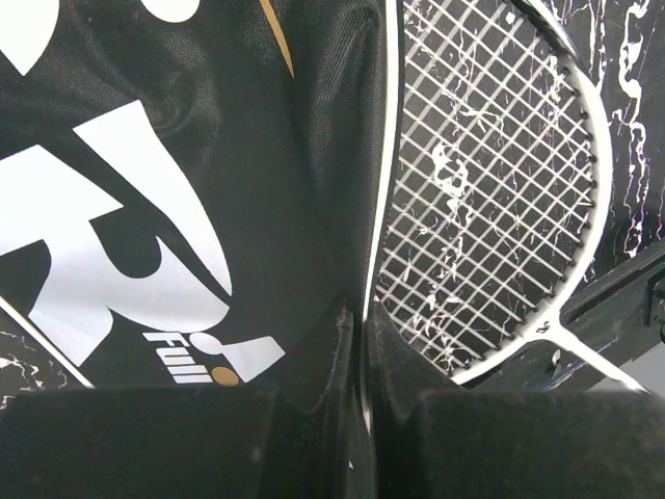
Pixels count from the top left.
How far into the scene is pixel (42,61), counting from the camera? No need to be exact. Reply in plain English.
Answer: 19 centimeters.
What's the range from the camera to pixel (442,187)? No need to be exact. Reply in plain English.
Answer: The depth is 29 centimeters.
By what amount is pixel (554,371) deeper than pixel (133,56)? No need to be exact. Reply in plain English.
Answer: About 25 centimeters.
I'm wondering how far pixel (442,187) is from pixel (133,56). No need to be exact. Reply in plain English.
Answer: Close to 19 centimeters.
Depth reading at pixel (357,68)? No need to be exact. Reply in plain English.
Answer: Roughly 21 centimeters from the viewpoint.
